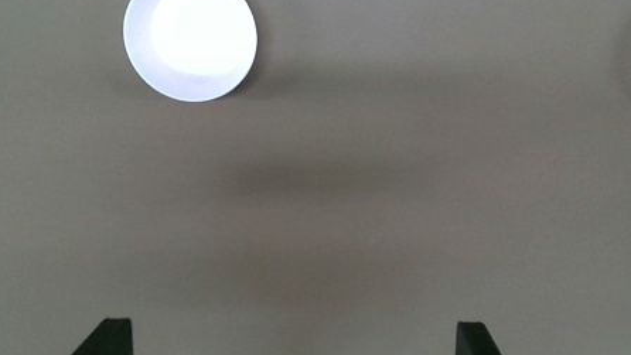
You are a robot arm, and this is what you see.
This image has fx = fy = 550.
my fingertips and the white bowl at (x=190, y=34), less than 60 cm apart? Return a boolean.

True

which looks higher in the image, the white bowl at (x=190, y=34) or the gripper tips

The white bowl at (x=190, y=34)

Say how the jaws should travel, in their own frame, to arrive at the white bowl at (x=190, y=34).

12.8 cm left, then 11.7 cm up, then 38.3 cm forward

